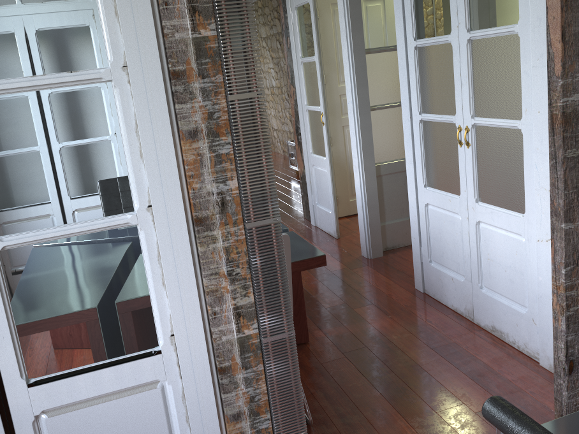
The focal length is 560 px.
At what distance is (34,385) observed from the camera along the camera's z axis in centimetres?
171

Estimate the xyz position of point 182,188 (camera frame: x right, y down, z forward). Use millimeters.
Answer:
(-328, -88, 1726)

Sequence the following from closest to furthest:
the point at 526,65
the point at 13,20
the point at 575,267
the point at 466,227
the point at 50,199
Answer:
the point at 13,20, the point at 50,199, the point at 575,267, the point at 526,65, the point at 466,227

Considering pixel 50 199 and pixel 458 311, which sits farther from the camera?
pixel 458 311

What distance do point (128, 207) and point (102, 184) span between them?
10 centimetres

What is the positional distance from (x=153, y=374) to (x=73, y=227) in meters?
0.54

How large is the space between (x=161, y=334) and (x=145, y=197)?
45 cm

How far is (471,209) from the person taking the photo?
3.08m

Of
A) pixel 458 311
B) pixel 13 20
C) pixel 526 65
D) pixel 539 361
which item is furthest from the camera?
pixel 458 311

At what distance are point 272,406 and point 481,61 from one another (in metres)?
1.92

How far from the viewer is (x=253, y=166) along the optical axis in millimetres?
1732

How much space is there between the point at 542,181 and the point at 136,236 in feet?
5.87

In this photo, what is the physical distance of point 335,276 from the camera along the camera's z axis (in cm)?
422

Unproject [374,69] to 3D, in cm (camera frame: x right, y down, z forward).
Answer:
(65, -113, 429)

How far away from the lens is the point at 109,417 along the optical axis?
182 centimetres

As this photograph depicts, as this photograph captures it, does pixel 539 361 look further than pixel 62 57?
Yes

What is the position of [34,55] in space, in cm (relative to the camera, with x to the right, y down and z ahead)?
(-71, -45, 153)

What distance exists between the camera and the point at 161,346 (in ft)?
5.94

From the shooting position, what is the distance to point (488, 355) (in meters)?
2.94

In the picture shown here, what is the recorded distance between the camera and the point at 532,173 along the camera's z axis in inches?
102

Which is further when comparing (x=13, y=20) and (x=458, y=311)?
(x=458, y=311)

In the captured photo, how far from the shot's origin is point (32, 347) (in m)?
1.69

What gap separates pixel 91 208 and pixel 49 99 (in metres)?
0.33
